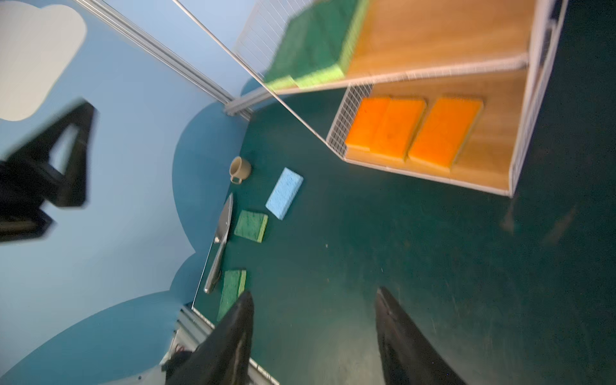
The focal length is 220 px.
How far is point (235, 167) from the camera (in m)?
0.77
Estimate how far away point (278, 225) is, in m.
0.59
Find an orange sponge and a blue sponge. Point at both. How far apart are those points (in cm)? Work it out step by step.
Orange sponge: at (454, 113), depth ~ 36.8 cm
Blue sponge: at (289, 181), depth ~ 60.4 cm
Offset in the image plane ~ 31.9 cm
Depth offset = 60.4 - 36.8 = 23.6 cm
Total distance = sqrt(offset in the image plane**2 + depth offset**2) = sqrt(31.9**2 + 23.6**2) = 39.7 cm
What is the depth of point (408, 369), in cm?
6.6
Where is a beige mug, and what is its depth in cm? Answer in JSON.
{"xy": [240, 169], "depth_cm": 73.1}
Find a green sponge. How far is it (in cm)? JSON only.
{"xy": [253, 221], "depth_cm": 64.1}
